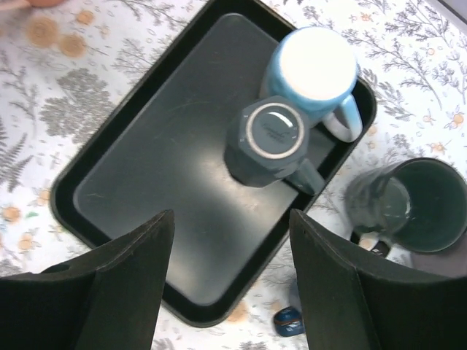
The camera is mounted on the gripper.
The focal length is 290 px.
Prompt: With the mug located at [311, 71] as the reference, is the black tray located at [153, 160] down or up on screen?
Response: down

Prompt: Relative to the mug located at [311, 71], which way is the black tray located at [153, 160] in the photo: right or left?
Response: left

